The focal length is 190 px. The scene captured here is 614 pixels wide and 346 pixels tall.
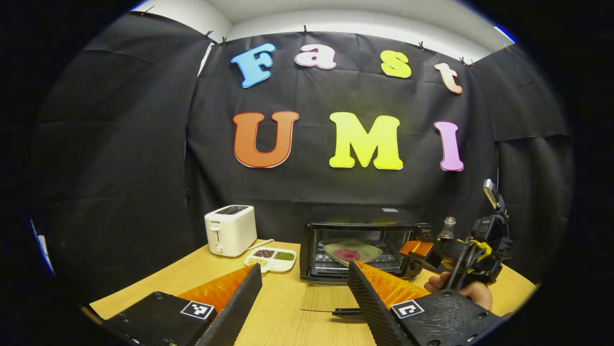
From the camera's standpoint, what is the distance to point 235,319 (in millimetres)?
66

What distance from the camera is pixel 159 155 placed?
23.27 inches

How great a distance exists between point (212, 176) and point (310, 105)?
58.8cm

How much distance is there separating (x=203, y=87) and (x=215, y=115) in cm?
21.2

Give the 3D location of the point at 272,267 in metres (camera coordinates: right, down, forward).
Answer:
(-0.098, 0.301, 0.456)

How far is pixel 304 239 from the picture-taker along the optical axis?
15.49 inches

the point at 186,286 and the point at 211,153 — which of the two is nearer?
the point at 186,286

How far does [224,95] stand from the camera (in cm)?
79.3

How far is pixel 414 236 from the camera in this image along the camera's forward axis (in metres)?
0.359

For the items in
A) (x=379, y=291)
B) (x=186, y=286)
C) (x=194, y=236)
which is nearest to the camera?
(x=379, y=291)

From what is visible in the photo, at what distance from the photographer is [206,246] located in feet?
1.824

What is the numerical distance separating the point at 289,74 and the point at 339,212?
0.780 meters

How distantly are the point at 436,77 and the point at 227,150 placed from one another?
1211 mm

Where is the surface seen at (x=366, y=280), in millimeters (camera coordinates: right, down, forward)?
(41, 82, 100)

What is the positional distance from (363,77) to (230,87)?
68.2cm

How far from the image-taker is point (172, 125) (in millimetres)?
639

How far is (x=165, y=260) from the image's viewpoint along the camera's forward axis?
21.90 inches

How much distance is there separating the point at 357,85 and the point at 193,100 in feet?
2.708

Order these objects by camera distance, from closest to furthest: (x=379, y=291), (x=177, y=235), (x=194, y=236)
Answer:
(x=379, y=291) < (x=177, y=235) < (x=194, y=236)

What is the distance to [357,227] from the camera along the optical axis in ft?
1.232

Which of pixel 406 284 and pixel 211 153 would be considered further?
pixel 211 153

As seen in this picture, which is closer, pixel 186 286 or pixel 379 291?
pixel 379 291

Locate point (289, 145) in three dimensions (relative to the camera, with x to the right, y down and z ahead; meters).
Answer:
(-0.074, -0.137, 0.798)
